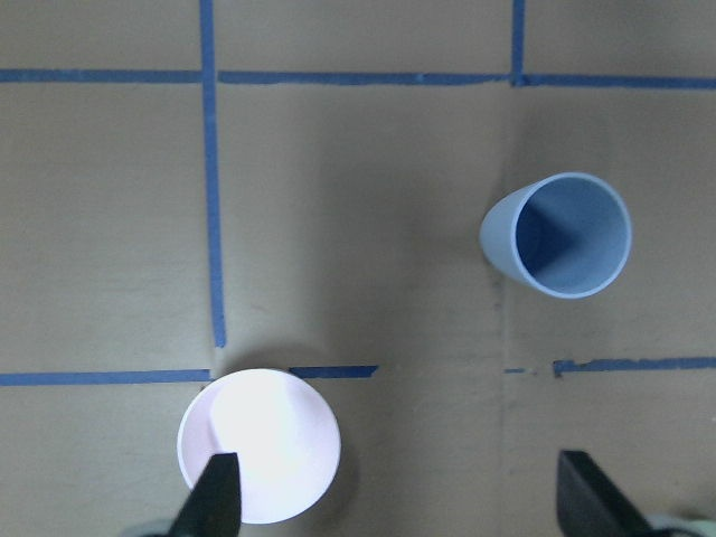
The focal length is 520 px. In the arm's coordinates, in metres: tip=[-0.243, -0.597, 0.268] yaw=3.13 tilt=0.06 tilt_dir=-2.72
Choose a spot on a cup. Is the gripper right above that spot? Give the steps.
Cup: at (557, 235)
Where the gripper would land: (359, 313)
Offset right in the image ≈ 0.153 m
Offset up in the image ≈ 0.064 m
Image right, in the arm's axes = (cos(yaw), sin(yaw)) = (cos(3.13), sin(3.13)) = (-1.000, 0.012)
Image up, in the arm's axes = (-sin(yaw), cos(yaw)) = (-0.012, -1.000)
Move = offset right × image right + offset up × image up = 0.153 × (-1.000, 0.012) + 0.064 × (-0.012, -1.000) = (-0.154, -0.062) m
Target = tip + move = (-0.243, -0.597) + (-0.154, -0.062) = (-0.397, -0.659) m
Length of the move = √((-0.154)² + (-0.062)²) = 0.166 m
Lined up (within 0.02 m)? 0.166 ≥ 0.02, so no
